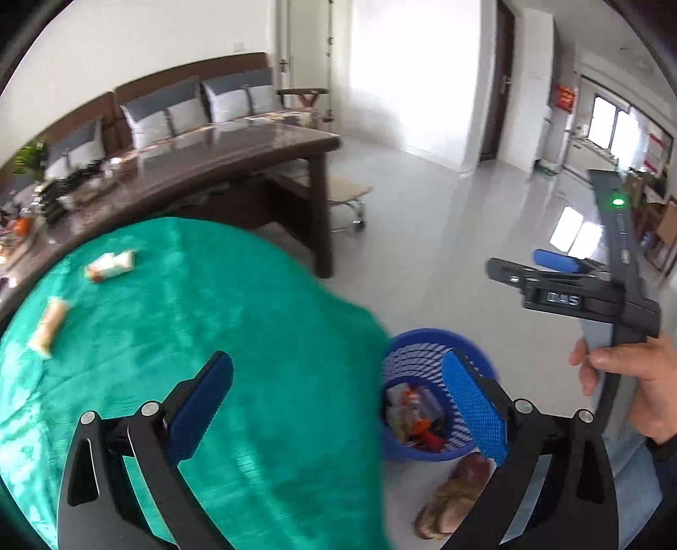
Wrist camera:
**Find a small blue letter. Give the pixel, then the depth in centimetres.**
I can't see the small blue letter here.

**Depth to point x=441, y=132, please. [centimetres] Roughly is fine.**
184 cm

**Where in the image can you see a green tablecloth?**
x=254, y=339

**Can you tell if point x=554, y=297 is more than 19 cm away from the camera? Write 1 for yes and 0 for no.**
0

